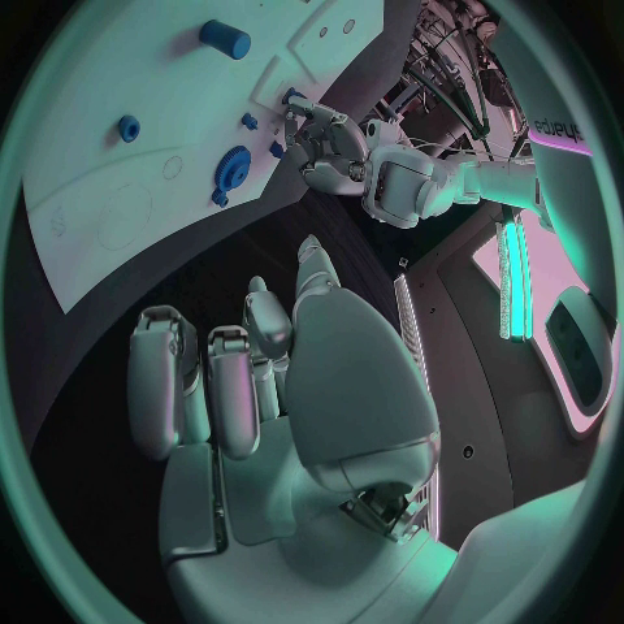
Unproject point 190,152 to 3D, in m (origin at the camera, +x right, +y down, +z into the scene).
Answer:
(-0.123, -0.135, 0.131)

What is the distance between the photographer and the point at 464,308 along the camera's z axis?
1423 mm

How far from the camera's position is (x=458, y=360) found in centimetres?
123.7

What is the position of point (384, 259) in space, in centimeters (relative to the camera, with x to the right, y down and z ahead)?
(133.1, -72.9, 281.2)

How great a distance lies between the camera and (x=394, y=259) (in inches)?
108.49

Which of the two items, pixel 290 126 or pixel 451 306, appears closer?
pixel 290 126

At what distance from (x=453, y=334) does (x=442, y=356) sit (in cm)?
23.0

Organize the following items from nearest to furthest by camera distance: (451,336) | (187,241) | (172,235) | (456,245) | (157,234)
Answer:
(157,234) < (172,235) < (187,241) < (451,336) < (456,245)

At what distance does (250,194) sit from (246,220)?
4.18 inches

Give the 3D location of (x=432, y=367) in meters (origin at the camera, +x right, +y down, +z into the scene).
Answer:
(1.222, 0.434, 1.425)

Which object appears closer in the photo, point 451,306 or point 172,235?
point 172,235

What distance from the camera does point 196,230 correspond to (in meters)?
0.26

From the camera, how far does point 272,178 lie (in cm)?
37.0

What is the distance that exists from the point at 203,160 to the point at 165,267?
0.535 ft

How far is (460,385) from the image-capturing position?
1.11 m

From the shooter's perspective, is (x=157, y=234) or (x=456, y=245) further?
(x=456, y=245)

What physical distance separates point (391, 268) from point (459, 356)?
1.84 meters

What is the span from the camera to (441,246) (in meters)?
2.18

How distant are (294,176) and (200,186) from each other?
36.7 centimetres

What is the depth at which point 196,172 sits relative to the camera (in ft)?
0.52

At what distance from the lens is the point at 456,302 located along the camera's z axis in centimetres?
154.5

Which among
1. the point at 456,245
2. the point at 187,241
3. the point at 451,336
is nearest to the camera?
the point at 187,241

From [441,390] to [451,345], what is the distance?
398mm
